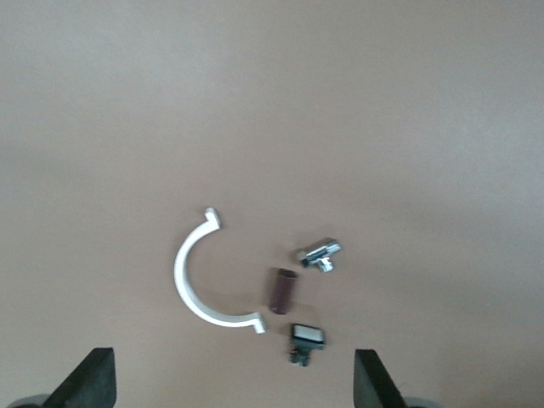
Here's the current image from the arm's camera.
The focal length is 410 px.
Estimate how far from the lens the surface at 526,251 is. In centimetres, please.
Its depth is about 59.3 cm.
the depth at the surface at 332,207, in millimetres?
582 mm, roughly.
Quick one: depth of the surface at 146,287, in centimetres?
I'd say 61.0 cm.
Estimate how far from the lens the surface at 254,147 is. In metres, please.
The surface at 254,147 sits about 0.566 m away.
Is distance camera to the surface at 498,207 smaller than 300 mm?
no
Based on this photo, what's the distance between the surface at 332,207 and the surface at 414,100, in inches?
Straight line: 7.1 in.
